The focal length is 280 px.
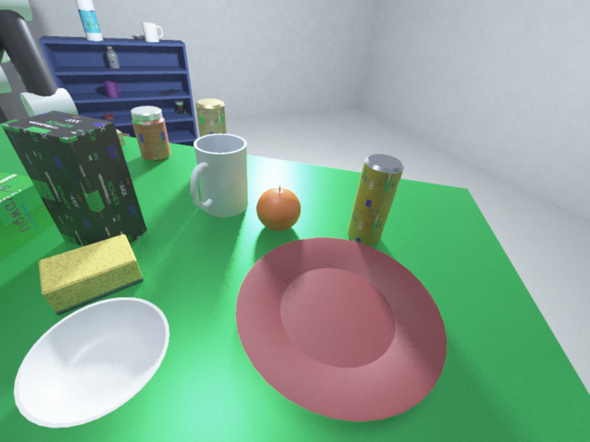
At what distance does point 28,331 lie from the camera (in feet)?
0.976

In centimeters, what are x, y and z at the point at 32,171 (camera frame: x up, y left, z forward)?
(5.9, 31.1, 33.6)

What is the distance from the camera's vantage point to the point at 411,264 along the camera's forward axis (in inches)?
16.55

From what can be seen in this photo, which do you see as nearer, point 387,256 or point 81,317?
point 81,317

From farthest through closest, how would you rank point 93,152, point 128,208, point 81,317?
point 128,208 → point 93,152 → point 81,317

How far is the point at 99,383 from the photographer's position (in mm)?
260

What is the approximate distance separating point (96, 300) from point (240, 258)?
0.175m

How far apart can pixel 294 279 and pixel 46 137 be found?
12.48 inches

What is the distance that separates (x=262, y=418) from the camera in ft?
0.824

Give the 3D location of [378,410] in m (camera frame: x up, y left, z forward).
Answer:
(-0.165, -0.073, 0.248)

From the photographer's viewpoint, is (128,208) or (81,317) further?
(128,208)

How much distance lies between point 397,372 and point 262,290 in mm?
169

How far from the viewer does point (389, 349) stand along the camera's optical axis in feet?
1.006

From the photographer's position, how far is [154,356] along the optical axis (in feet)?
0.904

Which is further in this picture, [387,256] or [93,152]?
[387,256]

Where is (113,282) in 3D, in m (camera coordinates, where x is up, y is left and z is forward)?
(-0.072, 0.213, 0.333)

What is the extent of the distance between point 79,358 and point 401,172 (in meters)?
0.413

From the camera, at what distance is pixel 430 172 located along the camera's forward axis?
2.637 meters

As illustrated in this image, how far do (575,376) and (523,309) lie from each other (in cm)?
8.4

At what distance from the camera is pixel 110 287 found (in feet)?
1.097

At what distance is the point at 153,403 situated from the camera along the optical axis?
0.254 metres

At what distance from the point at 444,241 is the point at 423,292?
15.1cm

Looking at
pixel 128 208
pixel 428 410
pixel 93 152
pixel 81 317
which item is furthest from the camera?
pixel 128 208
